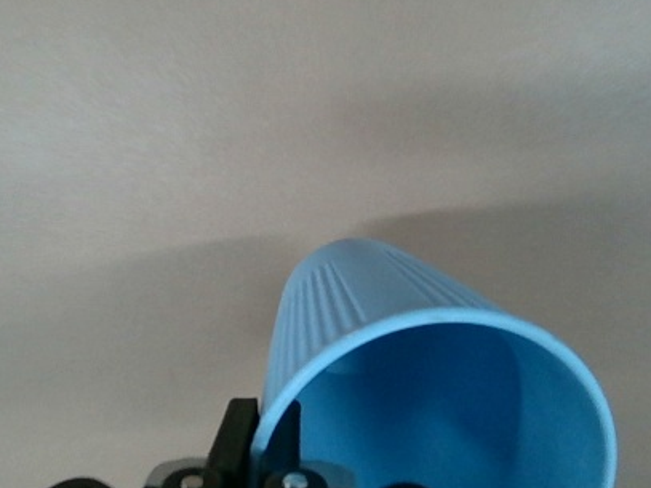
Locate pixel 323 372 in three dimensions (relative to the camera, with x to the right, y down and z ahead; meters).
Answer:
(-0.001, 0.056, 0.272)

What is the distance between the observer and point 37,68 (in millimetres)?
265

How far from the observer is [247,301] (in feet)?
0.952

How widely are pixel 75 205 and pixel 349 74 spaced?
13.7 centimetres

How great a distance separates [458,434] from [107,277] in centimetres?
17.2

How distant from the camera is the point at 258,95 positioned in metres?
0.270

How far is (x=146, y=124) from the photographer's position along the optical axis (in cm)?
27.2

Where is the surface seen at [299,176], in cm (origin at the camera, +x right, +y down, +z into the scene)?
(-1.2, -3.0, 27.9)

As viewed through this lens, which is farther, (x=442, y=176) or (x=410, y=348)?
(x=442, y=176)

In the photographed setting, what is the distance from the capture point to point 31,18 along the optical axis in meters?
0.261

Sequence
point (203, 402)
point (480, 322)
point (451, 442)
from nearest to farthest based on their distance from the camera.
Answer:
point (480, 322) → point (451, 442) → point (203, 402)

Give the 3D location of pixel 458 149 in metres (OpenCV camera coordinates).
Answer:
(0.059, -0.042, 0.278)

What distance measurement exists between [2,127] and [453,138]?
20.2 centimetres

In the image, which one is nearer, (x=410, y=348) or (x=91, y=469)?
(x=410, y=348)

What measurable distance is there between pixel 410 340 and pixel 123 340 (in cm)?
13.6

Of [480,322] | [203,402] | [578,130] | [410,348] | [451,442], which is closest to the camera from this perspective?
[480,322]

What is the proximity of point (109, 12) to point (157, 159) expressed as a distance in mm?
66

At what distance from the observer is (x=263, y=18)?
26.4 centimetres

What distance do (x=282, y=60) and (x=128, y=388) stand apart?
0.171 m

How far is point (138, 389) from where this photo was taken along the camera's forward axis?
298mm

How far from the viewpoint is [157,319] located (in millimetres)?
291

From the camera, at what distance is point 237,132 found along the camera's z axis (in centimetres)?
27.4
